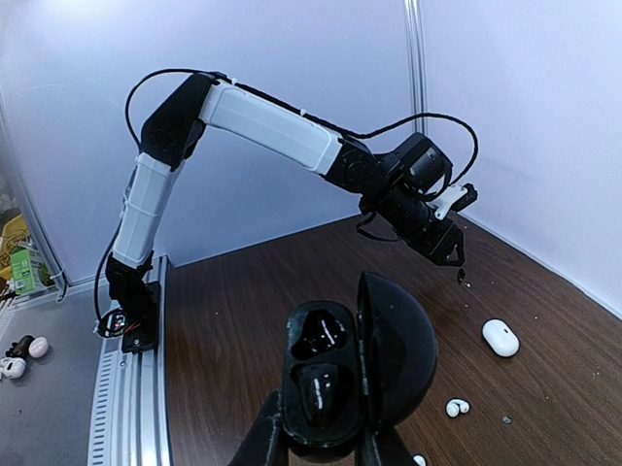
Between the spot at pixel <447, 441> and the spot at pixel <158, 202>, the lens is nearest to the spot at pixel <447, 441>.
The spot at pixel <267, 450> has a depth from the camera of 6.1 cm.
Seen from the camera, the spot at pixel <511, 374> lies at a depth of 36.3 cm.
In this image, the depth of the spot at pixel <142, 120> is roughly 61.0 cm.
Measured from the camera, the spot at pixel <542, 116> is 49.0 cm away.
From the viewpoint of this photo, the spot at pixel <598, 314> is 40.4 cm away.
